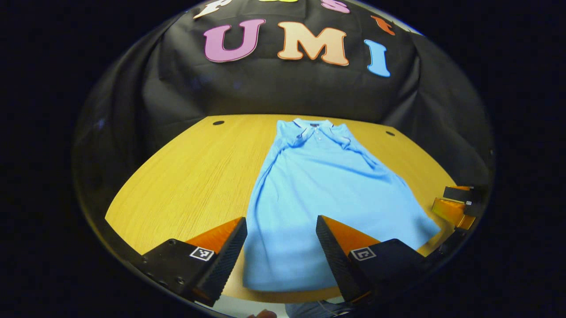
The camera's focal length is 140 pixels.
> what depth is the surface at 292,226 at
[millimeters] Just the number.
184
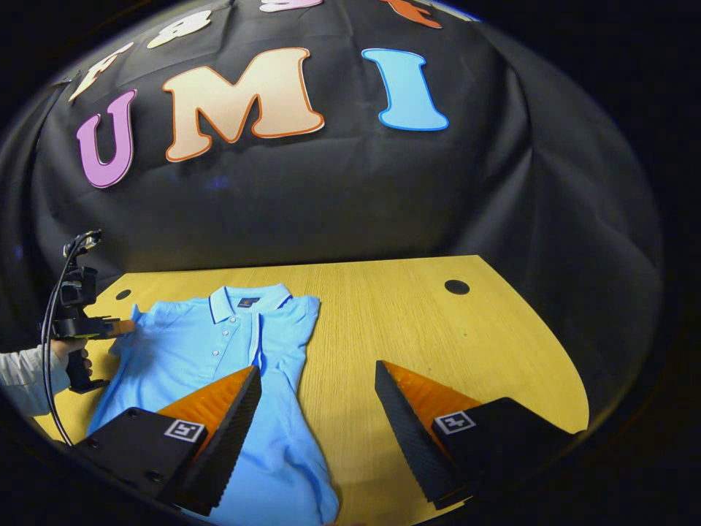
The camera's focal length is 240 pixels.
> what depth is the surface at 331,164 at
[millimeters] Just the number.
451
